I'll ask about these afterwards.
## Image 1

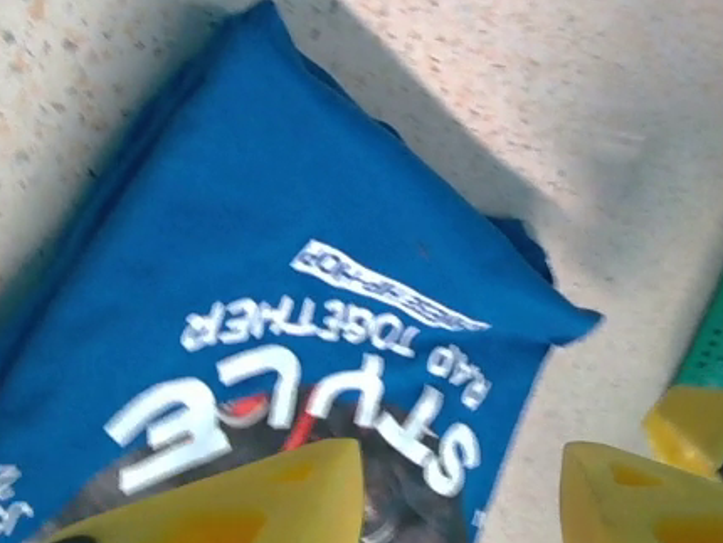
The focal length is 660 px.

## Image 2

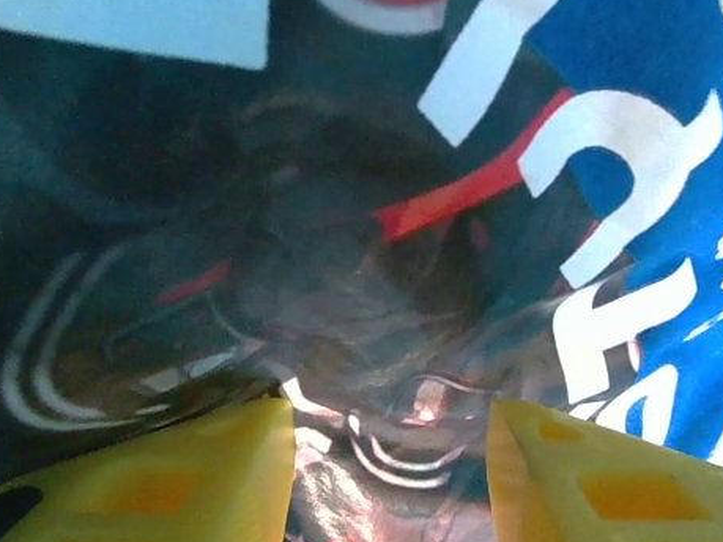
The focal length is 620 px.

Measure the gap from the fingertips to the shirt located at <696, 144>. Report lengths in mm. Estimated at 72 mm.
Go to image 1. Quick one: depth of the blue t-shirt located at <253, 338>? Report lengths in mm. Around 202 mm.
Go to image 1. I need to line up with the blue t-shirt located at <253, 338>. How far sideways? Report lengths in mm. Maybe 65 mm to the left.
